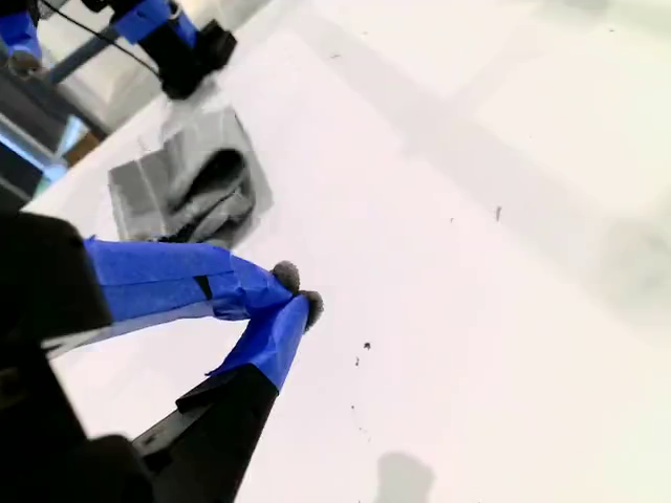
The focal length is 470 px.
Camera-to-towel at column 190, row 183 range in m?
0.338 meters

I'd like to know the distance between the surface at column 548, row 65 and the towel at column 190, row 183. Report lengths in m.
0.239 meters

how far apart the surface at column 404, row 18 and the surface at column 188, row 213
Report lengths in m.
0.235 meters

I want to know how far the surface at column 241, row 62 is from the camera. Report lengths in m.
0.552 meters

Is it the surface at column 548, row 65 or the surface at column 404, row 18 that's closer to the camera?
the surface at column 548, row 65

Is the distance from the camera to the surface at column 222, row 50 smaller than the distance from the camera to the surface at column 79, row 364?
no

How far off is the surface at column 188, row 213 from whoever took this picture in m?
0.331 meters

